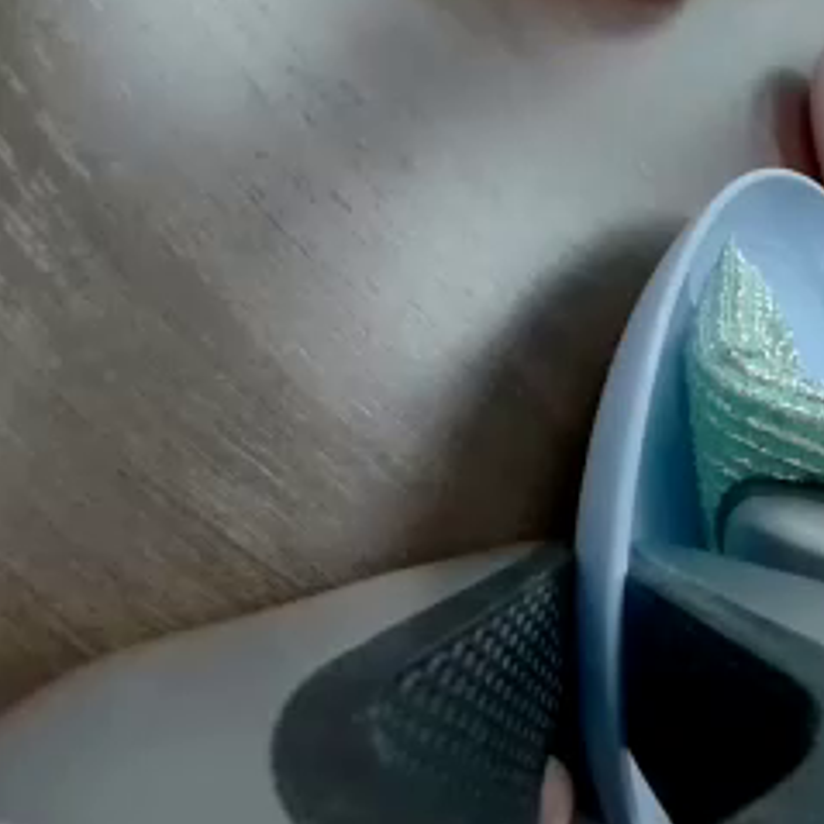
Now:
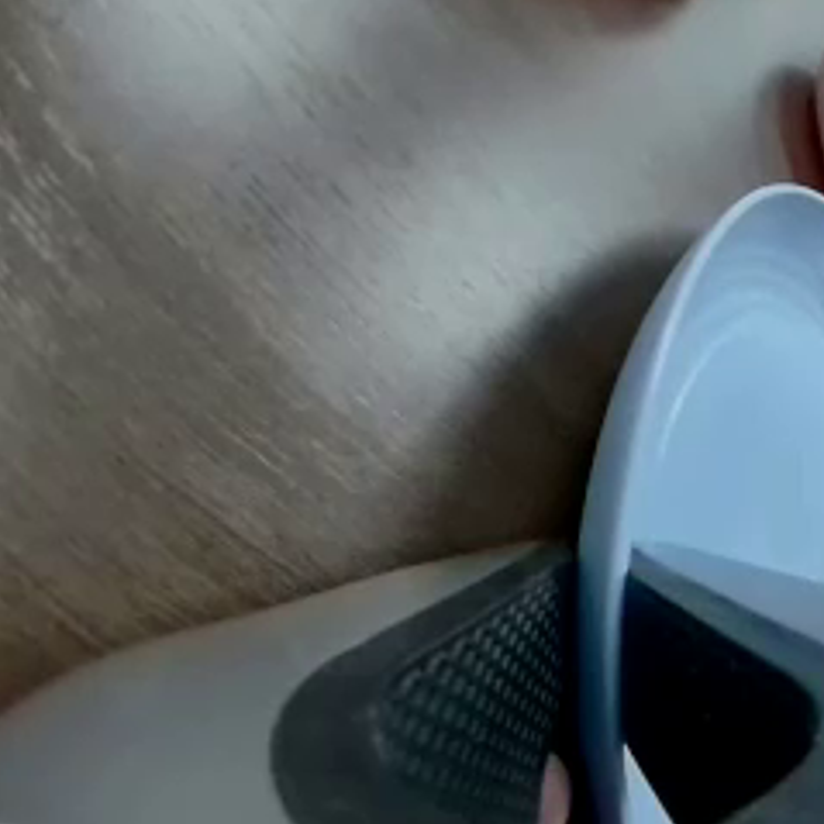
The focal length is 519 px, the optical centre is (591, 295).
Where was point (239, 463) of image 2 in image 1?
[240, 473]
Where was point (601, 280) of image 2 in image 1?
[595, 281]
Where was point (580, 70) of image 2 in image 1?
[577, 74]
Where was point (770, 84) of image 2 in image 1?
[765, 86]
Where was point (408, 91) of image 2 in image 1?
[406, 95]
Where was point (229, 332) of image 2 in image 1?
[229, 341]
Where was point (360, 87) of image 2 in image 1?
[358, 92]
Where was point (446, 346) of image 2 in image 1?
[444, 352]
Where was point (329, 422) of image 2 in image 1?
[330, 430]
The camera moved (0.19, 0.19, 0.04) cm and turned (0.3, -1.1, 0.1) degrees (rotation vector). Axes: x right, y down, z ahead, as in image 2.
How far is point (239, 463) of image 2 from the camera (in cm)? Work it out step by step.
Same point in image 1: (240, 473)
Lens distortion: too large to triangulate
Depth ~ 7.1 cm
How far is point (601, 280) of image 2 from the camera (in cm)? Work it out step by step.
Same point in image 1: (595, 281)
Lens distortion: small
Corrected for the turn = (595, 281) rotated by (-0.3, 1.1, -0.1) degrees = (605, 284)
Parallax in x = 605 - 601 = 4 px, too small to triangulate
Depth ~ 13.8 cm
